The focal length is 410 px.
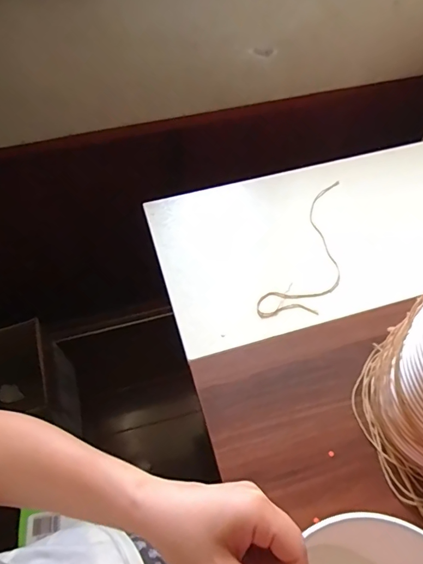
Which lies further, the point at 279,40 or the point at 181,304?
the point at 279,40

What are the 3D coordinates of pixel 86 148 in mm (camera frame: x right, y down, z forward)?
(-268, -287, 875)

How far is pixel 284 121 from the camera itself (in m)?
0.921

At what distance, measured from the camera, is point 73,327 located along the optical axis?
1.382 metres

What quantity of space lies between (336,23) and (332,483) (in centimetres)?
85.5

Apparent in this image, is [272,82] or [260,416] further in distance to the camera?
[272,82]

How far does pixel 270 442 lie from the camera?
459 millimetres

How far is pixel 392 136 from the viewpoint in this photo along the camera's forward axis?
38.75 inches

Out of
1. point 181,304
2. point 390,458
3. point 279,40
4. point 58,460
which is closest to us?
point 58,460

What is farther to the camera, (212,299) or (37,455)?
(212,299)

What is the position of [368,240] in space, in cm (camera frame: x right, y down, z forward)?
(24.6, -6.4, 64.0)

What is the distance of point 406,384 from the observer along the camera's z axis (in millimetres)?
400

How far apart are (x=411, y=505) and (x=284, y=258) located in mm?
336

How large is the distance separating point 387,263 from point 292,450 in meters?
0.318

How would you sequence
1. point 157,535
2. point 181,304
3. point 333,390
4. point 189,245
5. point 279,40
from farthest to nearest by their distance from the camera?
point 279,40 > point 189,245 > point 181,304 > point 333,390 > point 157,535

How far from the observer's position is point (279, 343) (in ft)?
1.728

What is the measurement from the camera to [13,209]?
37.88 inches

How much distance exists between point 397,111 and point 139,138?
59.3cm

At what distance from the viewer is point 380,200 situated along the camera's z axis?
2.265ft

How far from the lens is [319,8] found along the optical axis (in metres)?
0.799

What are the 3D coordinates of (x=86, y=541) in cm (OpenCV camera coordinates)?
(-14.5, 30.2, 47.5)

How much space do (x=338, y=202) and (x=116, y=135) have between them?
0.490 metres

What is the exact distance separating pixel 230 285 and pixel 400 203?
1.111 ft
